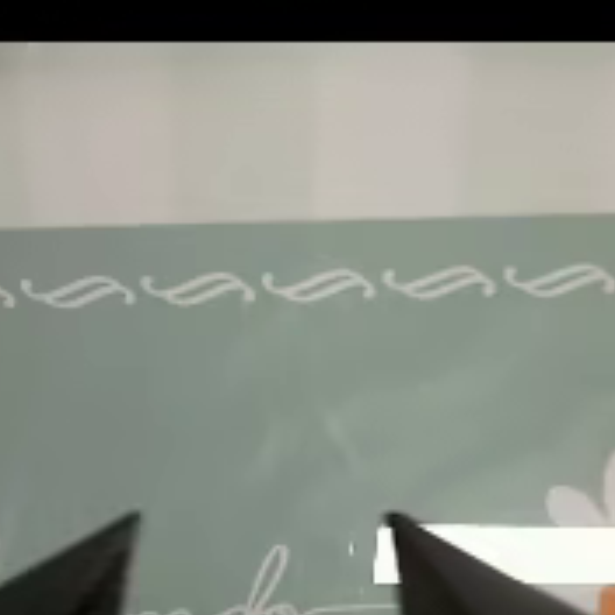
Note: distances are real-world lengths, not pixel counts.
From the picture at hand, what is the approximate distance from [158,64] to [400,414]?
13.4cm

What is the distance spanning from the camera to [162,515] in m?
0.28

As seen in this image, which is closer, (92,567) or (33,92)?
(92,567)

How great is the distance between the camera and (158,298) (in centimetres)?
25.2

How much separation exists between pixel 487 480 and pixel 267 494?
0.256 ft

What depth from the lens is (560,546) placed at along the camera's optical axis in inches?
11.54

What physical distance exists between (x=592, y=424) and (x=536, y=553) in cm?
5.4

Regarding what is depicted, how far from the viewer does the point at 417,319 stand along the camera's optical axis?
0.26 meters

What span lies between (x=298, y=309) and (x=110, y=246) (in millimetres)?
62

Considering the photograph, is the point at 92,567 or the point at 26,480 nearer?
the point at 92,567

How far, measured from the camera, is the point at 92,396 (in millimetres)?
260

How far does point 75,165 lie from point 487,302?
0.441 feet

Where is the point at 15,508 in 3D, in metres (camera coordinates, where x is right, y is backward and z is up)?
(-0.102, -0.271, -0.070)

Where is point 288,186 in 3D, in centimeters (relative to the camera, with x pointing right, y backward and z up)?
(-0.6, -24.4, 3.6)

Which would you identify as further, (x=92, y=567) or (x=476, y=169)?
(x=476, y=169)

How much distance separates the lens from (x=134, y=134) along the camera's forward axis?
236 mm

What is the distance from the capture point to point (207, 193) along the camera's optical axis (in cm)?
24.2

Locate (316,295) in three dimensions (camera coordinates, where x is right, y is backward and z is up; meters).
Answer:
(0.003, -0.256, 0.004)

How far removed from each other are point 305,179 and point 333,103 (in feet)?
0.07

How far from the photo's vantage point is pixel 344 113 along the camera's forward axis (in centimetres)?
23.8

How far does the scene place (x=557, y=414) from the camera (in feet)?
0.91
